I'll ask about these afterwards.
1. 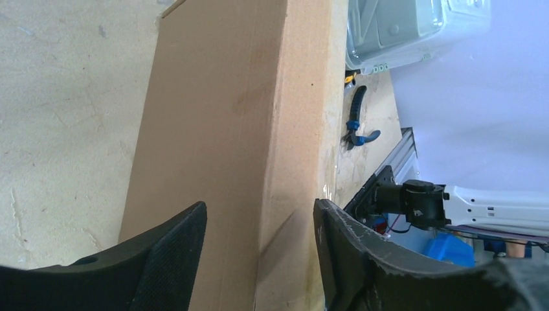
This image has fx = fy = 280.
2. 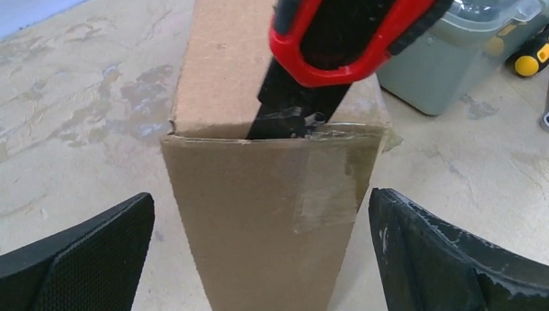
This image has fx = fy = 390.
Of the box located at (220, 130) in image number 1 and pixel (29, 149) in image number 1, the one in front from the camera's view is the box located at (220, 130) in image number 1.
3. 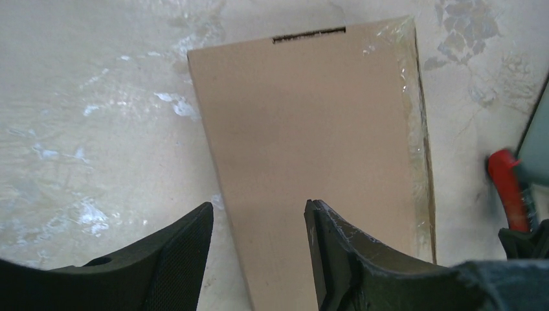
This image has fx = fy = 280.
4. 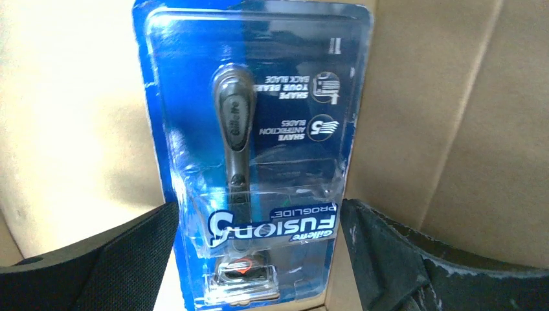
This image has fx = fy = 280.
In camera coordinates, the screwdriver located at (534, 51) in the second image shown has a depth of 36.7 cm.
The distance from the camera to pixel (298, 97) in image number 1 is 15.9 cm.
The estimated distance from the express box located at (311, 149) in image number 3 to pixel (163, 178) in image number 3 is 13.6 cm.
